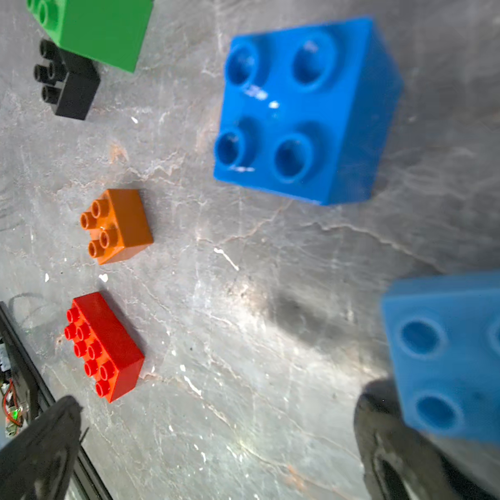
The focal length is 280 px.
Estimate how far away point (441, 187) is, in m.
0.075
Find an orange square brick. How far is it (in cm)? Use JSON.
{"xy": [116, 223], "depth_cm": 14.7}
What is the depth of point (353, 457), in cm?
10.0
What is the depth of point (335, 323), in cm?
9.8
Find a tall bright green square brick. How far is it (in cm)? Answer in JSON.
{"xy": [96, 28], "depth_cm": 12.6}
